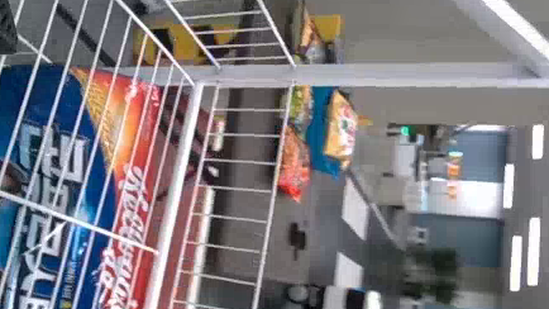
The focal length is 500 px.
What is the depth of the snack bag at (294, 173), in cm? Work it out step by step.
Physical size ~ 16.3 cm
Edges: (291, 197), (299, 137)
Apparent size = sqrt((299 - 291)**2 + (197 - 137)**2) = 61 px
Distance = focal length * physical size / apparent size = 500 * 16.3 / 61 = 133.6 cm
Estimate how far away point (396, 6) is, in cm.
152.9
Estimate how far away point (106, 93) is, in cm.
41.0
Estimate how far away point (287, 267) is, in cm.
143.2
